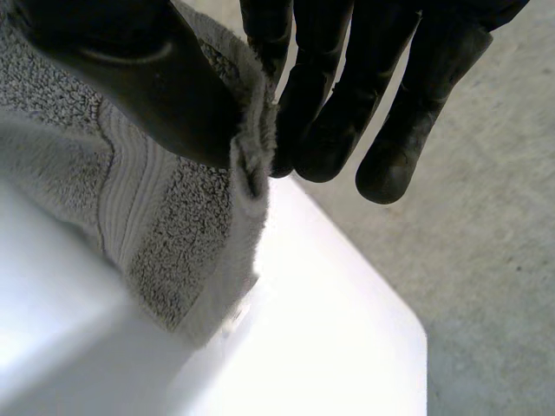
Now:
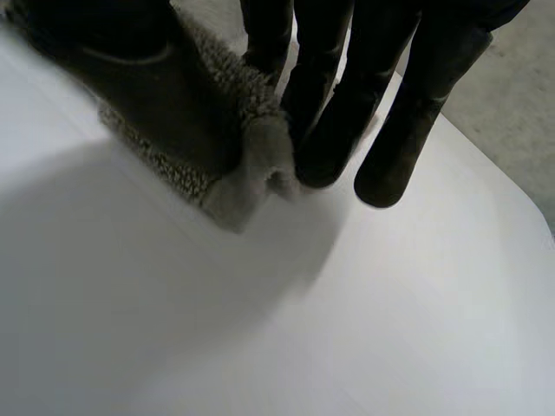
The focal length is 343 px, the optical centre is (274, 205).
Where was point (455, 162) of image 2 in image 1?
[351, 300]
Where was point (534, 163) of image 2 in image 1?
[421, 294]
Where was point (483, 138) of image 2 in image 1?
[386, 270]
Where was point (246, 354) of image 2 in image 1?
out of view
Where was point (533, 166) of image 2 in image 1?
[421, 296]
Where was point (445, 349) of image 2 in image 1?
out of view
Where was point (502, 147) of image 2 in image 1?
[399, 279]
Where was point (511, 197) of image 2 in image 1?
[396, 324]
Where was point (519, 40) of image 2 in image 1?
[405, 208]
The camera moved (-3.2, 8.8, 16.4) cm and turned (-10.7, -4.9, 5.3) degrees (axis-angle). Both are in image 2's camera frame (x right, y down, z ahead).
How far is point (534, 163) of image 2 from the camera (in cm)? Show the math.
Match in image 1: (421, 294)
Lens distortion: small
Without the rotation = (421, 294) rotated by (10.7, 4.9, -5.3) degrees = (457, 215)
Disparity in x = 457 - 534 = -77 px
Pixels from centre = 457 - 274 = 183 px
Depth = (focal length * move right - pixels from centre * move ahead) / disparity = (343 * (-3.2) - 183 * 16.4) / (-77) = (-1097.6 - 3001.2) / (-77) = -4098.8 / (-77) = 53.2 cm
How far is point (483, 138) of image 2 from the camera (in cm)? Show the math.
Match in image 1: (386, 270)
Lens distortion: small
Without the rotation = (386, 270) rotated by (10.7, 4.9, -5.3) degrees = (420, 194)
Disparity in x = 420 - 483 = -63 px
Pixels from centre = 420 - 274 = 146 px
Depth = (focal length * move right - pixels from centre * move ahead) / disparity = (343 * (-3.2) - 146 * 16.4) / (-63) = (-1097.6 - 2394.4) / (-63) = -3492 / (-63) = 55.4 cm
